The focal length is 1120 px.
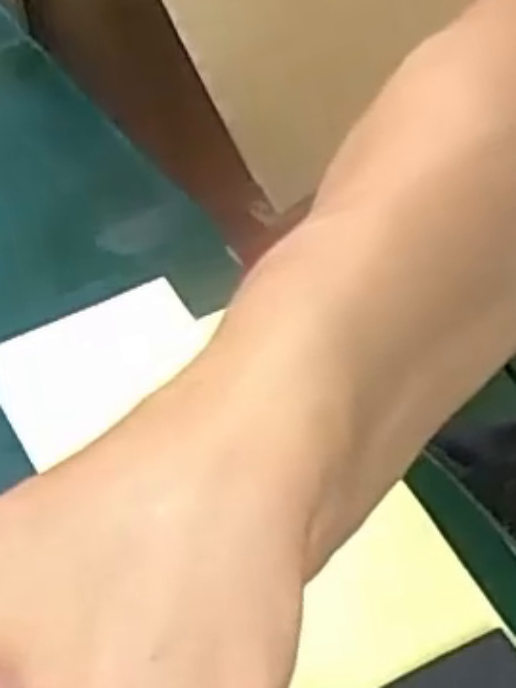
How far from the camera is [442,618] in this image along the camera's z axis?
356 millimetres

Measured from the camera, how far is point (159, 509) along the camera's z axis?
17.3cm

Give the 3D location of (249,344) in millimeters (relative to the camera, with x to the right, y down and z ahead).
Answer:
(-2, 0, 212)

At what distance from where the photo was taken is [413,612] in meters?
0.355

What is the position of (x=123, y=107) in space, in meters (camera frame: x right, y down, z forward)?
(-0.077, -0.133, 0.644)

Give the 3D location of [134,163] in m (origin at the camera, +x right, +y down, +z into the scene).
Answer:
(-0.051, -0.073, 0.463)

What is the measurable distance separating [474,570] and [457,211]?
0.138 metres

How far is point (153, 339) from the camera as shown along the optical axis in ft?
1.373

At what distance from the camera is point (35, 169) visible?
0.456m

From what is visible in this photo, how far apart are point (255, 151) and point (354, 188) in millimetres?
228

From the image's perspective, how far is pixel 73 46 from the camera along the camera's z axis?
0.604 m

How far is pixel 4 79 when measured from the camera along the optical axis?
488 millimetres

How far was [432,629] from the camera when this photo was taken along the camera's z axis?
0.355 metres

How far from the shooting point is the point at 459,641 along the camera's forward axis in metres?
0.354
